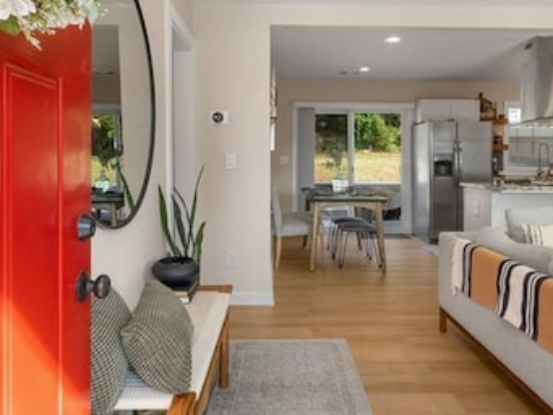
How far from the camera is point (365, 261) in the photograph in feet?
16.7

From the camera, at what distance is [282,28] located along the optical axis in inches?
143

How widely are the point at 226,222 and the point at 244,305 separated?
2.11 feet

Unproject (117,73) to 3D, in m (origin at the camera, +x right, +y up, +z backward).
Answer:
(-0.62, 0.52, -1.77)

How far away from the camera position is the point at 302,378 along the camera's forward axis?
8.02 ft

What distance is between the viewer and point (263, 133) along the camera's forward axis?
3.57m

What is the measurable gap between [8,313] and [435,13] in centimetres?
357

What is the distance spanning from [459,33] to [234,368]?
3443 mm

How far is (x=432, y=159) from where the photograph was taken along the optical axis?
6.28m

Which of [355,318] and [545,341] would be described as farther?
[355,318]

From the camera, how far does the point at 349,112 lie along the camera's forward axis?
696 cm

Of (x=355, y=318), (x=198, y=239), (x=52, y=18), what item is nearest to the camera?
(x=52, y=18)

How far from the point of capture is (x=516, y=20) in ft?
11.4

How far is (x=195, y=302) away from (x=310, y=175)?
4914mm

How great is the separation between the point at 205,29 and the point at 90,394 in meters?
2.91

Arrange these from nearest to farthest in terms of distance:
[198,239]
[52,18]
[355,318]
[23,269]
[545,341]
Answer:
[52,18] < [23,269] < [545,341] < [198,239] < [355,318]

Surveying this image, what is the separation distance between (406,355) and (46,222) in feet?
7.51

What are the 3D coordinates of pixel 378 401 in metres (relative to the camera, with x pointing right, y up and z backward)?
(0.48, -0.89, -2.24)

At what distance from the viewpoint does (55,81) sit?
0.96 meters

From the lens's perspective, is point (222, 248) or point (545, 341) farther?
point (222, 248)

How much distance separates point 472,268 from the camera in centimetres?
251

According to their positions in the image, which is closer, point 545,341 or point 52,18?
point 52,18

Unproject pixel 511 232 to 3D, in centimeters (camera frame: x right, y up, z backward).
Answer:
(162, -16, -320)
